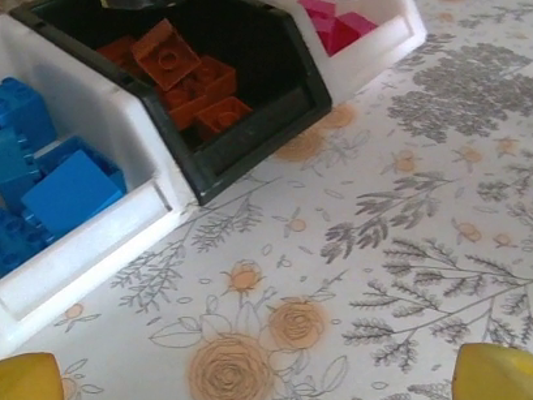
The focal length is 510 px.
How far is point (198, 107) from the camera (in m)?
0.352
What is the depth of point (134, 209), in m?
0.257
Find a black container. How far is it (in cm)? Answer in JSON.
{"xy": [252, 37], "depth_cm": 34.1}
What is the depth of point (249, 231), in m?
0.298
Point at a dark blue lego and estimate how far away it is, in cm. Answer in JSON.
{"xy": [12, 103], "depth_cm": 32.2}
